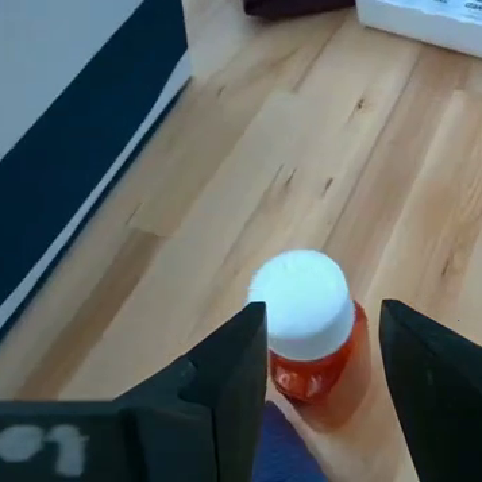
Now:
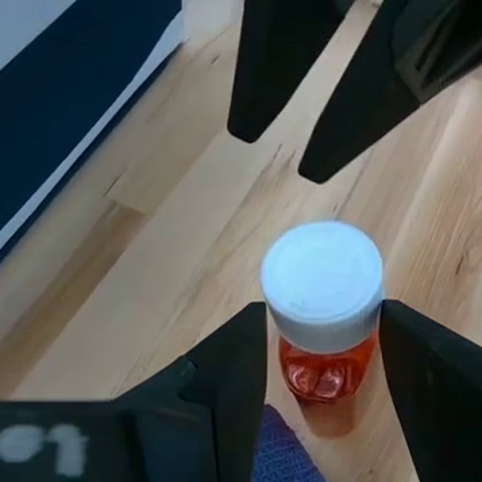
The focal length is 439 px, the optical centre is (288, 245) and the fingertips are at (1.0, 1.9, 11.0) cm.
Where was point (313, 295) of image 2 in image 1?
[297, 309]
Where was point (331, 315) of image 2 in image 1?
[310, 326]
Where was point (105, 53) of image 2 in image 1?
[121, 97]
